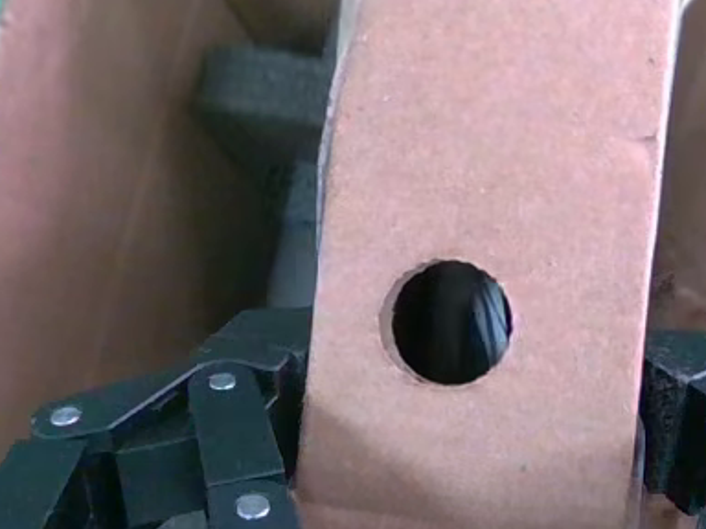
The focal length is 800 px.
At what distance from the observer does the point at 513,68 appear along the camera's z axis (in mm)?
120

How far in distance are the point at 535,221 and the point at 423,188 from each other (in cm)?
1.8

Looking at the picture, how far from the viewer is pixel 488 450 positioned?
0.120 metres

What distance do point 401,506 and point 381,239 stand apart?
41mm

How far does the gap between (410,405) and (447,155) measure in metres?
0.038

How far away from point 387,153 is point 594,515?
6.3cm

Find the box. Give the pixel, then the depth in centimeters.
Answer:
(499, 89), 12.0 centimeters

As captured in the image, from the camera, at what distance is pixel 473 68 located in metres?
0.121

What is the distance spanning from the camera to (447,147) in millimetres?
121

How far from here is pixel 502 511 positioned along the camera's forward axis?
0.119 meters

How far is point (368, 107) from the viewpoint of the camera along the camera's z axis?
0.123 metres

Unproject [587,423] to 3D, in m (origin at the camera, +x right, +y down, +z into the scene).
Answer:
(0.035, 0.024, 0.118)

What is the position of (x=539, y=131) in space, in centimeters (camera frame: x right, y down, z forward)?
(2.8, -2.0, 11.9)

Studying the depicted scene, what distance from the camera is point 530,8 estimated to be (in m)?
0.120

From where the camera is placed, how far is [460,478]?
0.120 metres
